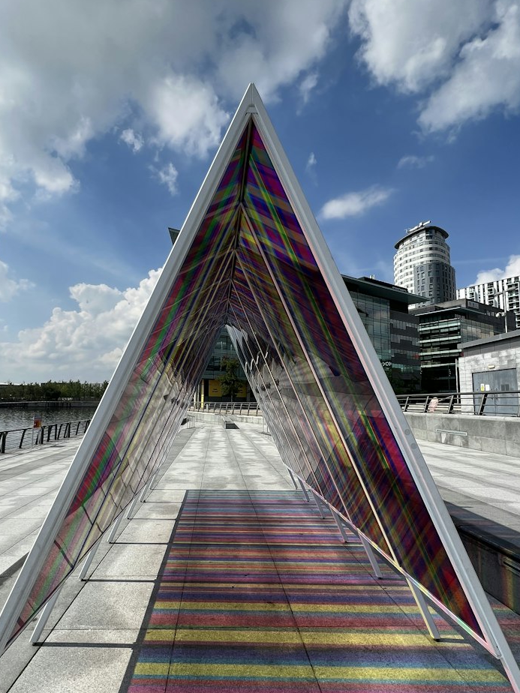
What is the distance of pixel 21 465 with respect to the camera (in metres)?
14.7

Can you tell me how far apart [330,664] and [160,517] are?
5.33 m

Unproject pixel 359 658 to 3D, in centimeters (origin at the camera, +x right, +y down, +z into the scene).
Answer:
(90, 284, 396)

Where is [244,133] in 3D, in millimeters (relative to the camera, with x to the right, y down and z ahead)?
(-119, -1513, 3108)

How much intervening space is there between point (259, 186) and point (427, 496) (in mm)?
2588

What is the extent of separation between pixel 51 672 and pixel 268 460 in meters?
13.9

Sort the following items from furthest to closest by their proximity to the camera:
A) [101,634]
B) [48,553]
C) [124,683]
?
1. [101,634]
2. [124,683]
3. [48,553]

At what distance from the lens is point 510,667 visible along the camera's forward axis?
284 centimetres

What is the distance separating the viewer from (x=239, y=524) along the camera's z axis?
8.17 m

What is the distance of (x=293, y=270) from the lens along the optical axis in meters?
3.91

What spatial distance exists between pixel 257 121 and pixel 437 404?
26041mm

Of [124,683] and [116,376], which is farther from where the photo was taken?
[124,683]

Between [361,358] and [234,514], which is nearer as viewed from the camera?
[361,358]

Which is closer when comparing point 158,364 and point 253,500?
point 158,364

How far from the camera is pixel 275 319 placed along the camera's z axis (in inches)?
237

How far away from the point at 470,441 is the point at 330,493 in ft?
40.7

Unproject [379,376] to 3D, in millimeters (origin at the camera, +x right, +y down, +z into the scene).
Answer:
(837, 217, 3159)

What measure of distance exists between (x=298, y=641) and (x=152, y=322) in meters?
3.46

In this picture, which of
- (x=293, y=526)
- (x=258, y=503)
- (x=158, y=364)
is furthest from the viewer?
(x=258, y=503)

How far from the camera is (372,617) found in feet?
15.6

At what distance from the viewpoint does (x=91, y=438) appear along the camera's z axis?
8.98ft

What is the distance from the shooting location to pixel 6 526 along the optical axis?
7.47 meters

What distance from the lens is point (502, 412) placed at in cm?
2347
